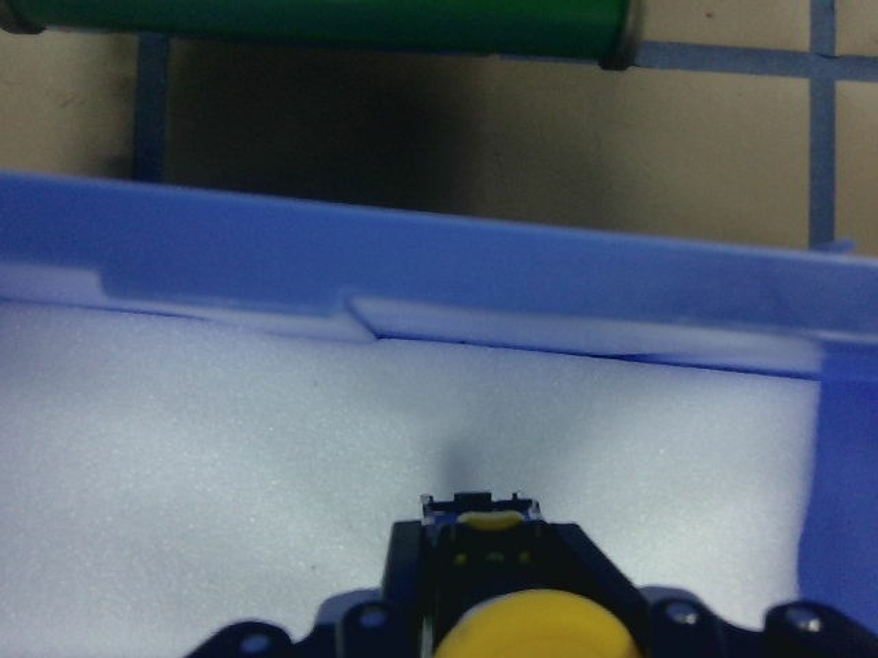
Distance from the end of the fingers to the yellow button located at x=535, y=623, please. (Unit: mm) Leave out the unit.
53

